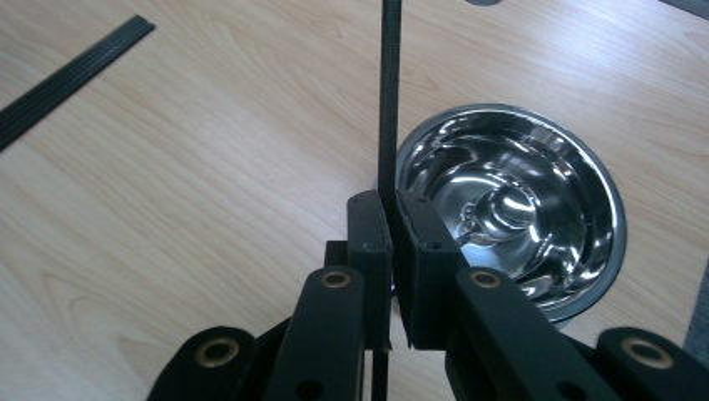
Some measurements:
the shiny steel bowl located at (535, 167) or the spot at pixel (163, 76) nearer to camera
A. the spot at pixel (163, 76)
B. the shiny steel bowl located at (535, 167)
B. the shiny steel bowl located at (535, 167)
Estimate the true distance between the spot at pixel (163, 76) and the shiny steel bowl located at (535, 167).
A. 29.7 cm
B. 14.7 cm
A. 29.7 cm
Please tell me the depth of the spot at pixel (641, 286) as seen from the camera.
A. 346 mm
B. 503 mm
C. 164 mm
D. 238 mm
D. 238 mm
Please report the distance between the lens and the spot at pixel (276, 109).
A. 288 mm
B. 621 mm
A. 288 mm
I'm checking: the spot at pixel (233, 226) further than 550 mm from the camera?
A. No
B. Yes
A. No
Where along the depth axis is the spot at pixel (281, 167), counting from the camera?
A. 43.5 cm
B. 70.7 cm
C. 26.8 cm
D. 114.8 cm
C. 26.8 cm
